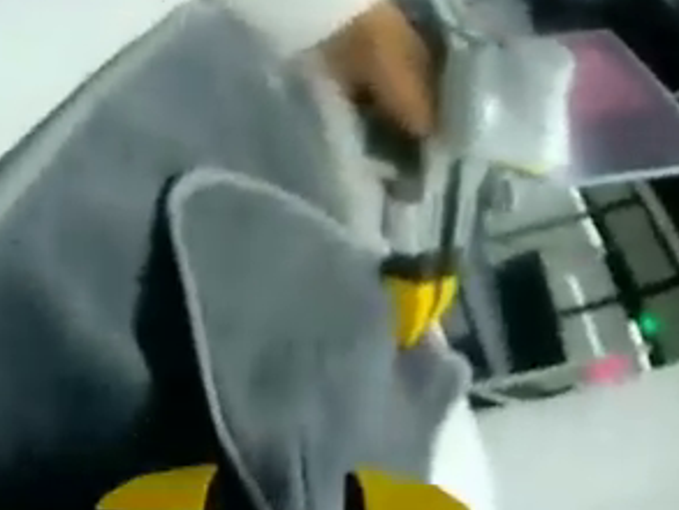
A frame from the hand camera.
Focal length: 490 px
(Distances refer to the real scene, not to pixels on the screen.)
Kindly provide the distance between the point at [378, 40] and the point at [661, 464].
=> 2.73 m
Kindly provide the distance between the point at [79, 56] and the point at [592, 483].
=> 2.79 m
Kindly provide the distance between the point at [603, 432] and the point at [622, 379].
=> 0.33 m
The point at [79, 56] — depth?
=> 0.13 m
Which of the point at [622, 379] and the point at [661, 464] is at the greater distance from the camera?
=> The point at [622, 379]
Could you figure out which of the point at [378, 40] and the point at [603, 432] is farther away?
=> The point at [603, 432]
